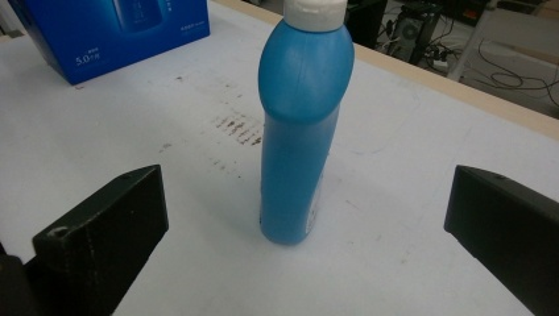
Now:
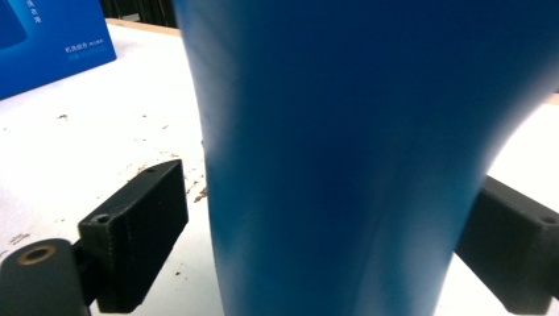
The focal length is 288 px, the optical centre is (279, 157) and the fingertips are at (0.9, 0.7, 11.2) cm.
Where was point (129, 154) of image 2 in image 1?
[218, 111]
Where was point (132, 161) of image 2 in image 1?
[219, 115]
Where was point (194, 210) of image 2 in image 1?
[251, 149]
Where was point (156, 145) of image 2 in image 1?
[233, 107]
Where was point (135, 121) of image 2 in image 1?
[221, 89]
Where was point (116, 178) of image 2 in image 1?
[210, 124]
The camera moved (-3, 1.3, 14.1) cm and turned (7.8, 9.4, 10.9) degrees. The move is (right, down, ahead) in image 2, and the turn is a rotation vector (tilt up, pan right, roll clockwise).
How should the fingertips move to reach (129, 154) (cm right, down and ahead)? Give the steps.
Match in image 1: (218, 111)
Lens distortion: small
Without the rotation = (218, 111) rotated by (-7.8, -9.4, -10.9) degrees = (163, 167)
Shift in x = 163 - 129 = 34 px
Pixels from centre = 163 - 279 = -116 px
Depth = (focal length * move right - pixels from centre * move ahead) / shift = (288 * (-3) - (-116) * 14.1) / 34 = (-864 - (-1635.6)) / 34 = 771.6 / 34 = 22.7 cm
Right of the camera = (x - centre x) * depth / focal length = (129 - 279) * 22.7 / 288 = -11.8 cm
Down from the camera = (y - centre y) * depth / focal length = (154 - 157) * 22.7 / 288 = -0.2 cm
Offset = (right, down, depth) - fingertips = (-11.8, -0.2, 22.7) - (0.9, 0.7, 11.2) = (-12.7, -0.9, 11.5) cm
Is that point where the fingertips would close? no
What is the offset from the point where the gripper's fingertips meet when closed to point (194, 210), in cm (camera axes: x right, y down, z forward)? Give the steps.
Match in image 1: (251, 149)
Lens distortion: small, but the parallax is too slight for a reliable depth
Estimated depth ~ 17.8 cm
Right of the camera = (x - centre x) * depth / focal length = (194 - 279) * 17.8 / 288 = -5.3 cm
Down from the camera = (y - centre y) * depth / focal length = (210 - 157) * 17.8 / 288 = 3.3 cm
Offset = (right, down, depth) - fingertips = (-5.3, 3.3, 17.8) - (0.9, 0.7, 11.2) = (-6.2, 2.6, 6.6) cm
Is that point where the fingertips would close? no
